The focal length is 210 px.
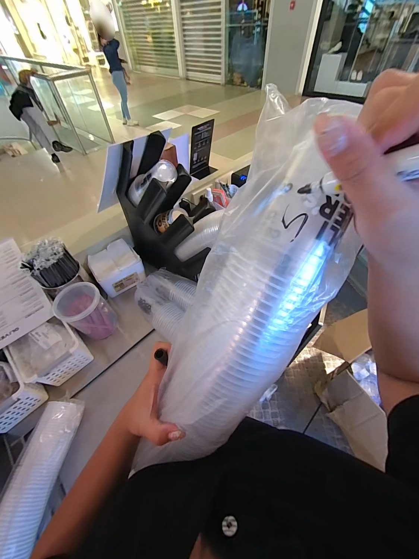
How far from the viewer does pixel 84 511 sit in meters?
0.27

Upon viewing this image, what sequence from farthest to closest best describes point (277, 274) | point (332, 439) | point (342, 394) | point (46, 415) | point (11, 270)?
1. point (332, 439)
2. point (342, 394)
3. point (11, 270)
4. point (46, 415)
5. point (277, 274)

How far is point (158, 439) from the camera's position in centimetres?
23.0

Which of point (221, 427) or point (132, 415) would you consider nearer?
point (221, 427)

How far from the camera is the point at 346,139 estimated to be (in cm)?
9.7

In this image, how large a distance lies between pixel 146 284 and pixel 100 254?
19.9cm

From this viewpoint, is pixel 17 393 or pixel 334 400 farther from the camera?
pixel 334 400

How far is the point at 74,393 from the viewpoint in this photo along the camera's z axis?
0.59m

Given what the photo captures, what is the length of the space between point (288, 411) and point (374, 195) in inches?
57.57

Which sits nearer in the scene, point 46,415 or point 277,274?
point 277,274

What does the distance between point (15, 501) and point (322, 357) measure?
4.986 ft

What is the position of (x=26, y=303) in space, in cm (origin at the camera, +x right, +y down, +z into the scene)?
(-50.2, 6.6, 58.5)

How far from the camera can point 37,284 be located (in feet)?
2.03

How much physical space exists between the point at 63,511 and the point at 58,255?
1.683 ft

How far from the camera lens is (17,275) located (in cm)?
64.2

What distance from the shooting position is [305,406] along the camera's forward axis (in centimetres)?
126.7

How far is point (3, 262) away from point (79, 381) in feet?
1.46

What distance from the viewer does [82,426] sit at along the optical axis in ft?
1.75

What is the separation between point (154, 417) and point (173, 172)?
0.54 m

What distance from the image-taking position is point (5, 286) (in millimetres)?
618

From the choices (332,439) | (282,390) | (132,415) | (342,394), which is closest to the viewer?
(132,415)

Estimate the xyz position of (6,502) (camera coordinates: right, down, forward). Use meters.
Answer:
(-0.372, 0.409, 0.391)

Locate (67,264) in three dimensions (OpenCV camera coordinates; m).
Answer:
(-0.394, -0.042, 0.593)
